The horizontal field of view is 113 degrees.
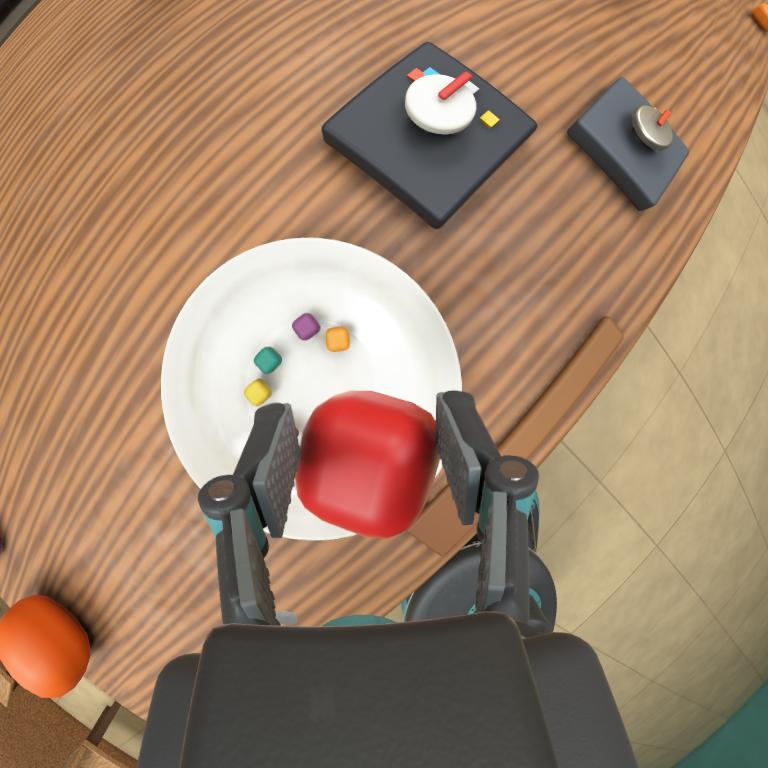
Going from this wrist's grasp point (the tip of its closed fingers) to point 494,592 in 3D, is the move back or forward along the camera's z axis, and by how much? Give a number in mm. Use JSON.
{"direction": "back", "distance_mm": 65}

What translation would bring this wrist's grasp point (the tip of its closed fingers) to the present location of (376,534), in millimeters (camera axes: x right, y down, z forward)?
(3, 36, 7)

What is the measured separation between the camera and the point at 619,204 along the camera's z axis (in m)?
0.307

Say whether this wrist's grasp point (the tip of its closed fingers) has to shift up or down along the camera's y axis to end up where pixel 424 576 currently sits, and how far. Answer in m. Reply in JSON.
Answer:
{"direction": "down", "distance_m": 0.167}

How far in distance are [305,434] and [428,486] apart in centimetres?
5.1

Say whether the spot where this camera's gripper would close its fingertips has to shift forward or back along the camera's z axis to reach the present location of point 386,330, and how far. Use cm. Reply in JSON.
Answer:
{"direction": "forward", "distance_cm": 16.5}

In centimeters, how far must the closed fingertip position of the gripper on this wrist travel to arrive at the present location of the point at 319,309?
18.8

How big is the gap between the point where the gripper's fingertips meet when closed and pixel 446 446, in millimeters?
28

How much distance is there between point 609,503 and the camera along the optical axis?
46.05 inches

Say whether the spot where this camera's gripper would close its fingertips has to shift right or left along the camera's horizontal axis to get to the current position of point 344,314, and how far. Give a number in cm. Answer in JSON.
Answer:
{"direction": "left", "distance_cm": 2.5}

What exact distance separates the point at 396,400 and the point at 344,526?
2.18 inches

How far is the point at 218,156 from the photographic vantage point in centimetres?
28.6

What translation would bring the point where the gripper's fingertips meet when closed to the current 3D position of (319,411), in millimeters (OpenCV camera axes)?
(-18, -11, 10)

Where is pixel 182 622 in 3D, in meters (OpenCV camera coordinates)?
(-0.231, 0.273, 0.347)

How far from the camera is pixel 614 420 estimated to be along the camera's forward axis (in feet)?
3.700

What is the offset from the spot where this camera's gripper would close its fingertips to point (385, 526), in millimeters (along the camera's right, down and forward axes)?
(7, 31, 3)

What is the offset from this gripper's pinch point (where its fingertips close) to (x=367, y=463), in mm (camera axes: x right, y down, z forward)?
(0, 6, -1)

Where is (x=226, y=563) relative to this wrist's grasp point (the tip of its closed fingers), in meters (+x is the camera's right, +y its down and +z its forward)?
(-0.029, 0.019, -0.058)

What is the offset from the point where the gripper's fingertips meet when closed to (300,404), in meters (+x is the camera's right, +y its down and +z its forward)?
(-0.062, -0.005, 0.177)

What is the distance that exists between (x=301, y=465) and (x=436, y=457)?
52mm
